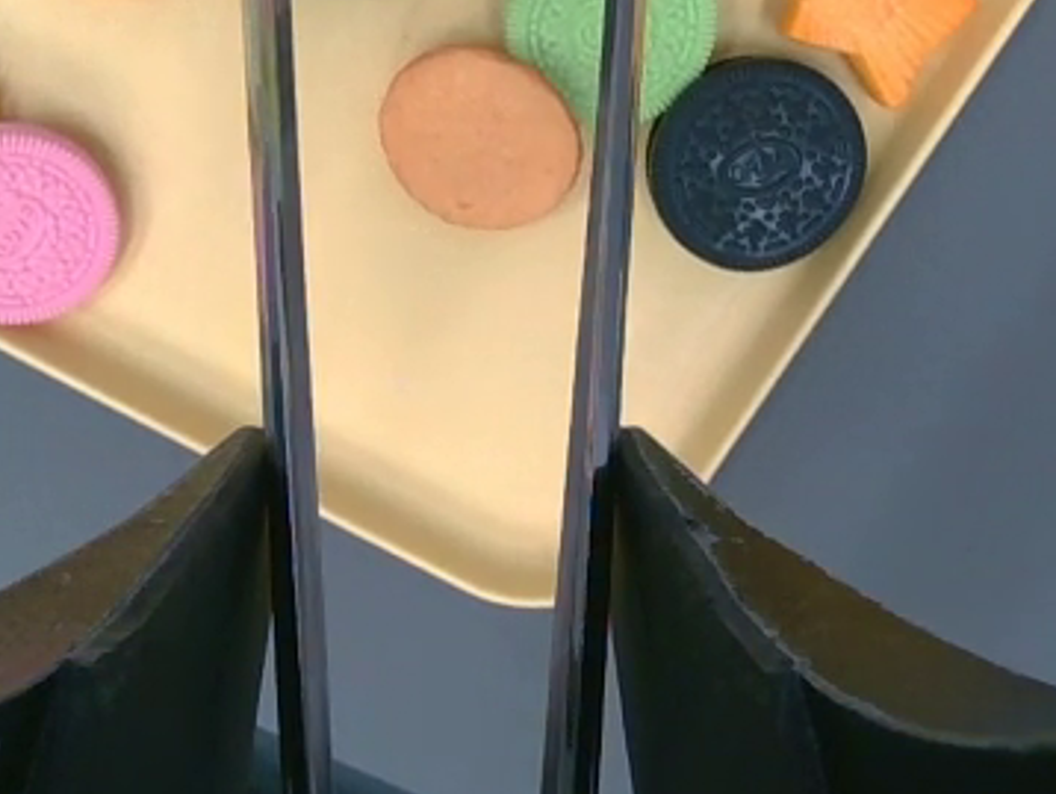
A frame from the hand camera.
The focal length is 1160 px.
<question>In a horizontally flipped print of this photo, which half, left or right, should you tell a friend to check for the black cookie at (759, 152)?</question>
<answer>left</answer>
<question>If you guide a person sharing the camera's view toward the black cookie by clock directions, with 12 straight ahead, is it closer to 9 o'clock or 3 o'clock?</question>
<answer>3 o'clock</answer>
